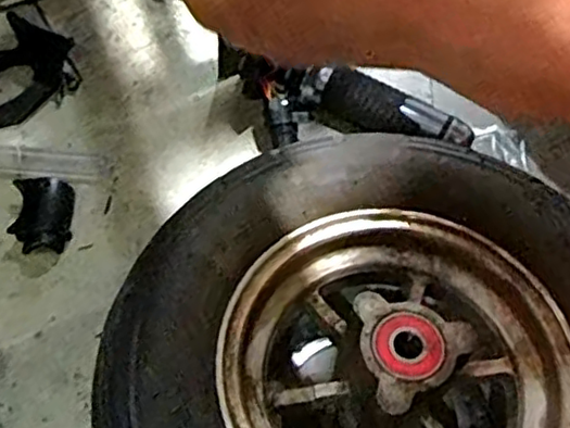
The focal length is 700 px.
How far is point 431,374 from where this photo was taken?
0.977 feet

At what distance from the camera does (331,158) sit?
37.4cm

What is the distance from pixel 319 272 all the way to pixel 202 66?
0.249m

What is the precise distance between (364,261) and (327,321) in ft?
0.127

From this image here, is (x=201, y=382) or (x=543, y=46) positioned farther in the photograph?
(x=201, y=382)

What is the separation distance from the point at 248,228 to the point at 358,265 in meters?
0.064

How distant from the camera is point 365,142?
1.248 ft

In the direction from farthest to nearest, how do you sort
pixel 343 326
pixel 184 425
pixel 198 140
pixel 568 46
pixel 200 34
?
1. pixel 200 34
2. pixel 198 140
3. pixel 343 326
4. pixel 184 425
5. pixel 568 46

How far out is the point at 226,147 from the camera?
0.509 m

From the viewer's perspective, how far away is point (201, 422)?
299 mm

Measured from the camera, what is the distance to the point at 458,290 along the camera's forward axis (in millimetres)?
370

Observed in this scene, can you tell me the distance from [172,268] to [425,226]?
13.2 cm

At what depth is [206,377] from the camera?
31.1 cm

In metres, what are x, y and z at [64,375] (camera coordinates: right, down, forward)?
(-0.131, 0.096, 0.412)

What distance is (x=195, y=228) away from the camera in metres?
0.346

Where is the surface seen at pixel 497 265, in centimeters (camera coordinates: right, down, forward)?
(10.6, 2.6, 35.6)

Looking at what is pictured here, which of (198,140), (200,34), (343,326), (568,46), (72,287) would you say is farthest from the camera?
(200,34)

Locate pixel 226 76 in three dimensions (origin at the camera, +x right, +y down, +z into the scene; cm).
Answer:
(-4.6, -10.7, 54.4)

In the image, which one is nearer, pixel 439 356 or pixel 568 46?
pixel 568 46

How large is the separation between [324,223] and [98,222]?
0.181 m

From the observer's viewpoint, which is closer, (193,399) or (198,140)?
(193,399)

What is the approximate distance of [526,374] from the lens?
0.344 metres

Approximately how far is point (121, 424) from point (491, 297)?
0.192 meters
